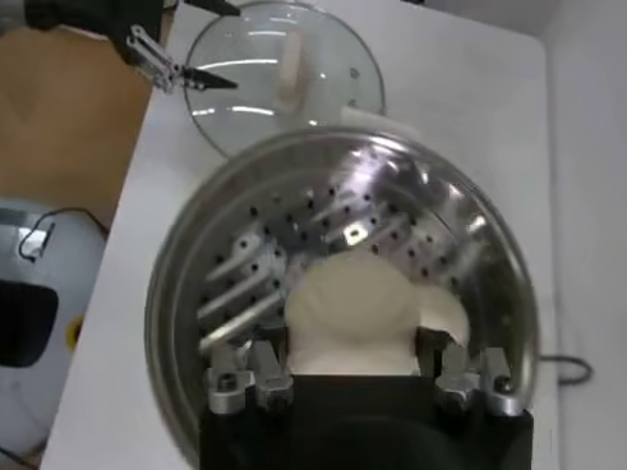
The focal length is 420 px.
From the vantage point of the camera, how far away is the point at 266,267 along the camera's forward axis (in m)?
0.377

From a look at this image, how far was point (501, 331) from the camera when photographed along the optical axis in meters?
0.341

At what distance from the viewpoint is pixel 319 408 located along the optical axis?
143 millimetres

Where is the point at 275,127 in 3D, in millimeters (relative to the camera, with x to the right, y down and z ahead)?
(-52, -148, 579)

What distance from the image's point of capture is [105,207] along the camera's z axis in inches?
49.77

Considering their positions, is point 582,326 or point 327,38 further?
point 327,38

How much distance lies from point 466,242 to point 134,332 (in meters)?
0.376

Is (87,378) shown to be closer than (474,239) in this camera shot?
No

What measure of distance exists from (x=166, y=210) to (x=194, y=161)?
7.5cm

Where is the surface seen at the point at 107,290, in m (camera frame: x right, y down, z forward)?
(-0.239, 0.065, 0.495)

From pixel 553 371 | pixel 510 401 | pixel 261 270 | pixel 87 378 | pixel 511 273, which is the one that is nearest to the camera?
pixel 510 401

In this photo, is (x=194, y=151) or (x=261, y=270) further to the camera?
(x=194, y=151)

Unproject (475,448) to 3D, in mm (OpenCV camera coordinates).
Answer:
(49, 65, 124)

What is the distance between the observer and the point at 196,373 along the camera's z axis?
0.340 m

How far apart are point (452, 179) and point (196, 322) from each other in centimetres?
24.8

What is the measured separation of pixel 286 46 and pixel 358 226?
277 millimetres

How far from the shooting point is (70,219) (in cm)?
101.7

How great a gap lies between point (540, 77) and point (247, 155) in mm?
575

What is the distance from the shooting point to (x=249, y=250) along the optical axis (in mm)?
379

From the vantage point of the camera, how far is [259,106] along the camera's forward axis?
58.5cm

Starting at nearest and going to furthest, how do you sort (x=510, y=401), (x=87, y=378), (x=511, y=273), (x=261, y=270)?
(x=510, y=401) < (x=511, y=273) < (x=261, y=270) < (x=87, y=378)

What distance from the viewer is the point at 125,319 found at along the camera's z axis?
48.7 cm

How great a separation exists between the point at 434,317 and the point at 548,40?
2.004 ft
